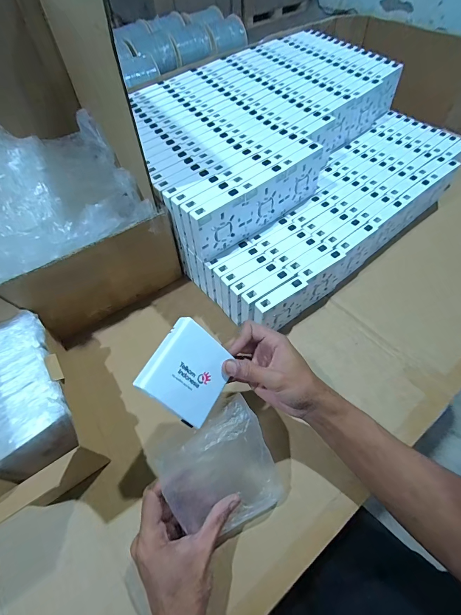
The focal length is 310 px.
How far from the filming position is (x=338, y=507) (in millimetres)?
368

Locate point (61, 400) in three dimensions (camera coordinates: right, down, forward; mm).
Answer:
(-190, 104, 353)

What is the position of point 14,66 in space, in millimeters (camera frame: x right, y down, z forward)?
(-330, -368, 480)

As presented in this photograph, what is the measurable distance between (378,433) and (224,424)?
17.1 centimetres

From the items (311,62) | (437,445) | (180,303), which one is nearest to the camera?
(180,303)

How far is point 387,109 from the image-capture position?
0.69 m

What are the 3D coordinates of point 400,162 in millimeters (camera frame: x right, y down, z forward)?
(325, -277, 600)

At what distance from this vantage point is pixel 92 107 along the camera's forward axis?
20.82 inches

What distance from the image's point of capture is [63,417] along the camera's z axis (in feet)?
1.15

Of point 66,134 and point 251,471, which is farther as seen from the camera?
point 66,134

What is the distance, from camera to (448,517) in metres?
0.31

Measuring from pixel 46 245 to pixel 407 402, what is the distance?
528mm

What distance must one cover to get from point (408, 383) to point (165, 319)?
0.39m

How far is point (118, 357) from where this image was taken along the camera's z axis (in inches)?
19.32

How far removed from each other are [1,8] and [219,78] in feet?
1.20

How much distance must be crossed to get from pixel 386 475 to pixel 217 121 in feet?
1.92

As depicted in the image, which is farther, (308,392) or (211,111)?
(211,111)

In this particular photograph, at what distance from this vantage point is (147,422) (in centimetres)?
43.3

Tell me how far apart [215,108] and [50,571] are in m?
0.72

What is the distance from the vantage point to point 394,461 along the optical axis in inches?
13.13

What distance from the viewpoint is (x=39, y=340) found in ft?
1.34

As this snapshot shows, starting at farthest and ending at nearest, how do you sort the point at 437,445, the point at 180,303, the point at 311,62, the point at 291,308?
the point at 437,445 > the point at 311,62 > the point at 180,303 > the point at 291,308

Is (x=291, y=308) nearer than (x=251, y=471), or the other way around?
(x=251, y=471)
